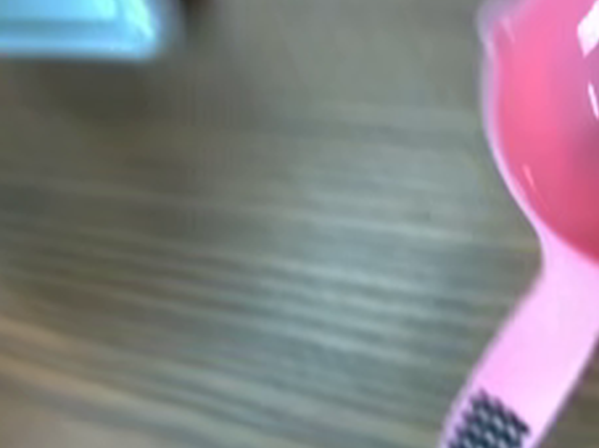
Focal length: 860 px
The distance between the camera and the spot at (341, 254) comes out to 25 cm.
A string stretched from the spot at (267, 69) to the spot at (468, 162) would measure 6 cm.
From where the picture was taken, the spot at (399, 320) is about 25 cm away.
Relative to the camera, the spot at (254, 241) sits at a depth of 26 cm.
